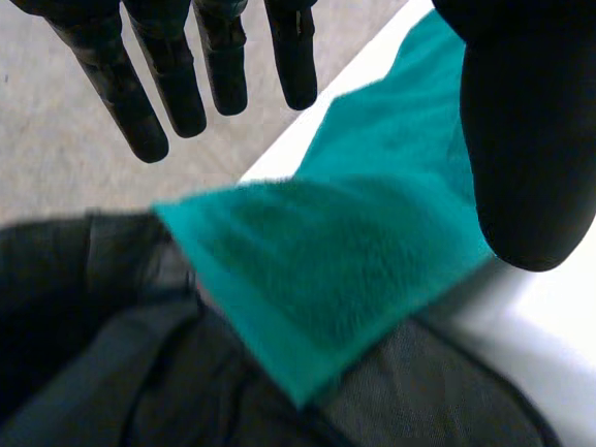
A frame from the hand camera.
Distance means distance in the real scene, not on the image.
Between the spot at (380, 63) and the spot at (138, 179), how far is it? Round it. Roughly 0.40 m.
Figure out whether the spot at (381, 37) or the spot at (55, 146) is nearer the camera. The spot at (55, 146).
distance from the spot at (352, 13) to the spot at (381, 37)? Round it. Roughly 0.08 m.
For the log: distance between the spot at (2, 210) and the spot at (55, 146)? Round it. Roughly 0.11 m.
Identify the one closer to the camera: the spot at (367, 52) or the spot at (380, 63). The spot at (380, 63).
